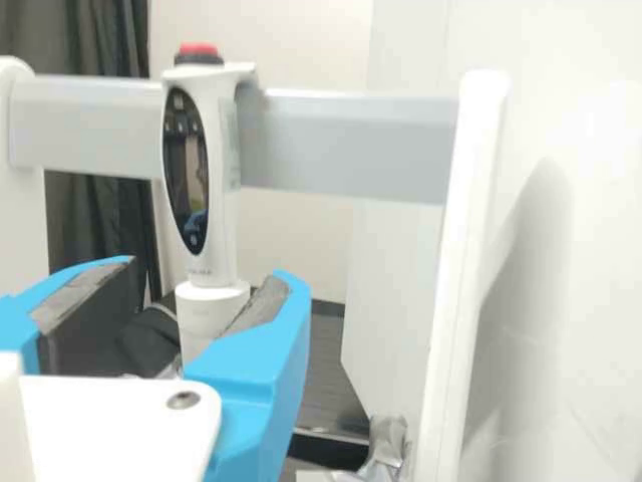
Measure longest side of the dark oval display. [meters] Round it. Reply in plain English.
Maybe 0.08m.
0.0094m wide hole, the dark oval display pass or not
No.
